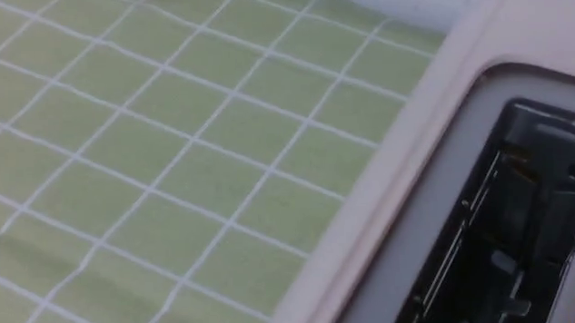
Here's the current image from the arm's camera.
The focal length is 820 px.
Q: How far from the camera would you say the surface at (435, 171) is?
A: 209 millimetres
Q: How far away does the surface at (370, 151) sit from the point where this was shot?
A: 431 millimetres
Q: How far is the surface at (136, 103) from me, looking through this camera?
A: 470 millimetres
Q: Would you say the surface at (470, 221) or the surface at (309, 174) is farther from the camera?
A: the surface at (309, 174)
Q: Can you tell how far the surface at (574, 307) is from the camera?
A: 182 millimetres
